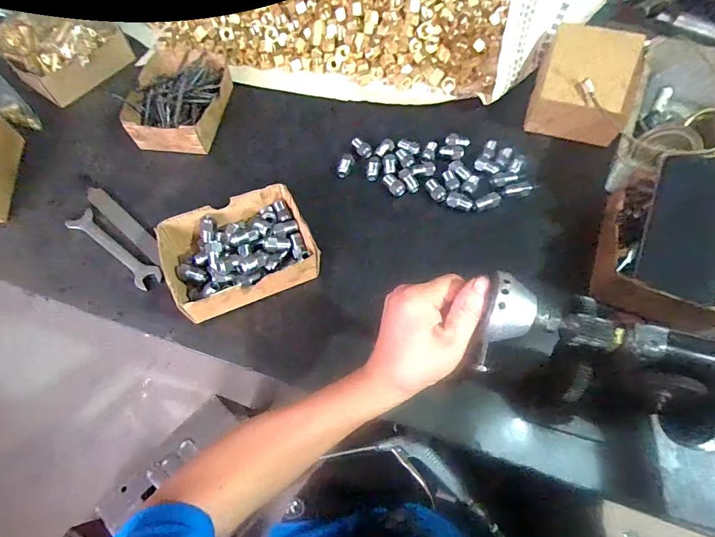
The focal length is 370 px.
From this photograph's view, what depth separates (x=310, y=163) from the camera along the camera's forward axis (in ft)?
1.861

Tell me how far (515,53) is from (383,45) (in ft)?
0.658

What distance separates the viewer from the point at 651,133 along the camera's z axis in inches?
20.54

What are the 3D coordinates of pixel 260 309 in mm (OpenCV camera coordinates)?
(-121, 51, 452)

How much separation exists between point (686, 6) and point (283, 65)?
2.220 ft

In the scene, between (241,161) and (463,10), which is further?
(463,10)

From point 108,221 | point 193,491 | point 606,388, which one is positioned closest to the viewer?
point 193,491

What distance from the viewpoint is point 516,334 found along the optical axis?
277mm

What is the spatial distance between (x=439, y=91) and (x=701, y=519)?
24.45 inches

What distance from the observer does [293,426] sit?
0.940ft

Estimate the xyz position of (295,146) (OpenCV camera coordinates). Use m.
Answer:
(-0.098, -0.188, 0.585)

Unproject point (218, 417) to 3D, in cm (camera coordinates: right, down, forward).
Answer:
(-24.0, 25.8, 61.6)

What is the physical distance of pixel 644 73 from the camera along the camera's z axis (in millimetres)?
553

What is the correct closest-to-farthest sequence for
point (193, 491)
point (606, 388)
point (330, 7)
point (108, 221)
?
point (193, 491) < point (606, 388) < point (108, 221) < point (330, 7)

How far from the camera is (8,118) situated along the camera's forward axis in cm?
56.5

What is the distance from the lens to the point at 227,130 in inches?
23.41

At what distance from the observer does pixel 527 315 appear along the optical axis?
0.903 feet

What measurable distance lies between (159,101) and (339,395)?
1.719ft

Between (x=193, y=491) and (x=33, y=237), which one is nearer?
(x=193, y=491)

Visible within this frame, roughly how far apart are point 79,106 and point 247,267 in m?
0.475

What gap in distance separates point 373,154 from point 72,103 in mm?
517

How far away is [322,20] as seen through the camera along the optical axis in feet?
2.134
